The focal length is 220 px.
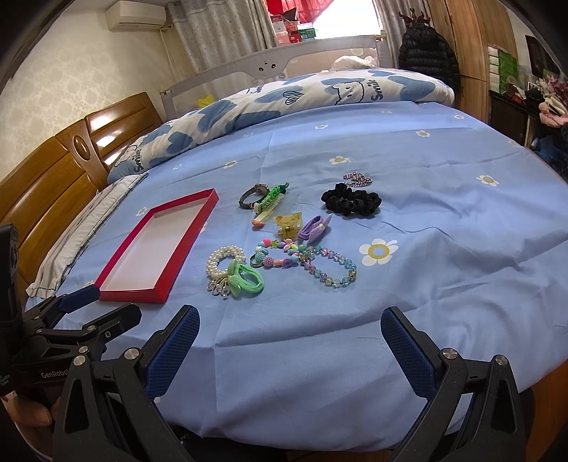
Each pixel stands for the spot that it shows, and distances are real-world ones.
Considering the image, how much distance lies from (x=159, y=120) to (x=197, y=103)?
1.255 feet

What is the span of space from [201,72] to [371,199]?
6.030ft

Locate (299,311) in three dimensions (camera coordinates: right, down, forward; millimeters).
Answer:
(11, 66, 206)

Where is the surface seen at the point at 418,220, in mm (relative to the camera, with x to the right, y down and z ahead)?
(178, -33, 261)

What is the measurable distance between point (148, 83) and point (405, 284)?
232.9 cm

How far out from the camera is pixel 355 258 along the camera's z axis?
0.244 metres

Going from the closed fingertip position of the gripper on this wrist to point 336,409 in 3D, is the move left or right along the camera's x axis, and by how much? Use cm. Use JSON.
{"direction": "right", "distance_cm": 3.7}

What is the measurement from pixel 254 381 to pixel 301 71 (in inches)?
75.96

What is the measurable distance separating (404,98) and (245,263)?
107.3cm

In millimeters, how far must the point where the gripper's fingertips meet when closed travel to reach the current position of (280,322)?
81

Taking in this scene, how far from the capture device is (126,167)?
2.918 ft

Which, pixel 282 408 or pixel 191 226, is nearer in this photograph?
pixel 282 408

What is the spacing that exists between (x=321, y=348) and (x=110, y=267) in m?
0.438

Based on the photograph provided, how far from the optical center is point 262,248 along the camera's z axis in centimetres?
28.8

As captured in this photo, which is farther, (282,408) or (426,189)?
(426,189)

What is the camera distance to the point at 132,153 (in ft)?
2.987

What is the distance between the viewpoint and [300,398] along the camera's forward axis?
147 millimetres

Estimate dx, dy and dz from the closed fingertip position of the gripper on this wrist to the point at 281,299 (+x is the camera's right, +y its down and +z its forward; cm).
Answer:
(-0.9, 2.2, 9.9)

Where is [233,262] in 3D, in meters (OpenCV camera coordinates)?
(-0.066, 0.022, 0.256)

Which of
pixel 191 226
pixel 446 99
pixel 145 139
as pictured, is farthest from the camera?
pixel 145 139

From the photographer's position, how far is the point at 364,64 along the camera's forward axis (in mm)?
1174

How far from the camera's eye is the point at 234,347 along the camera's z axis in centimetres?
19.0

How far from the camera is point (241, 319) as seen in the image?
213 millimetres

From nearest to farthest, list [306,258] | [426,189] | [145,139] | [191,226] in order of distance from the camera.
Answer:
[306,258] → [426,189] → [191,226] → [145,139]

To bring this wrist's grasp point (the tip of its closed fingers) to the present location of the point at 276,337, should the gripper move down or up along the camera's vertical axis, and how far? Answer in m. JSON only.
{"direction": "down", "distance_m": 0.050}

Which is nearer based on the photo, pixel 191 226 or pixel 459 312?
pixel 459 312

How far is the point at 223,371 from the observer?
17.6 centimetres
